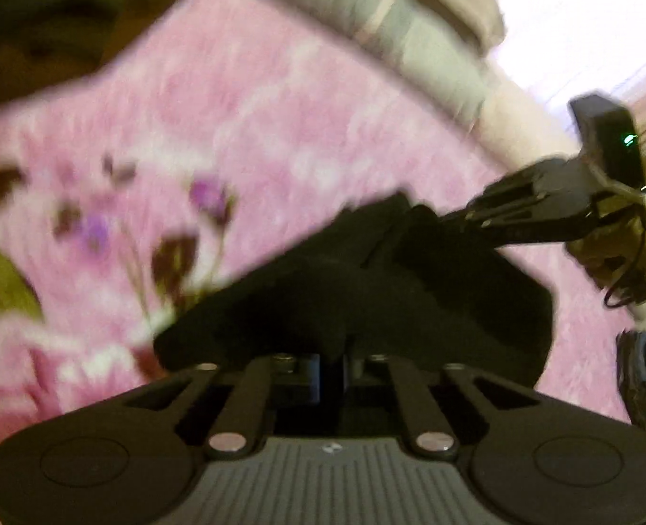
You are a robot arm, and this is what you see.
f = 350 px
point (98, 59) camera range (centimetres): 25.4
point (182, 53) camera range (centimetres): 33.2
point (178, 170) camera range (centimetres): 26.6
